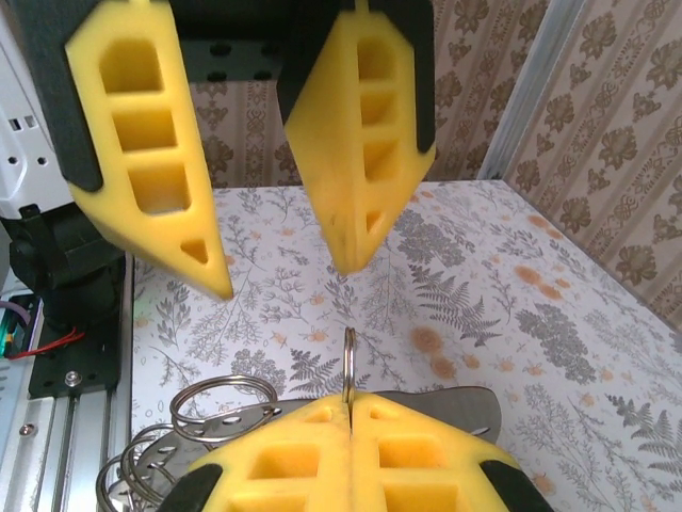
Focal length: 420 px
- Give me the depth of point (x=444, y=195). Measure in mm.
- 786 mm
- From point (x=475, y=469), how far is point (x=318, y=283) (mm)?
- 486 mm
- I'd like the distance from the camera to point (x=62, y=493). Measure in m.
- 0.318 m
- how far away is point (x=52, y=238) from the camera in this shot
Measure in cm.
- 33.5 cm
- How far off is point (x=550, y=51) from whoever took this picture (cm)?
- 76.9 cm
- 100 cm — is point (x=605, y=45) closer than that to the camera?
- Yes
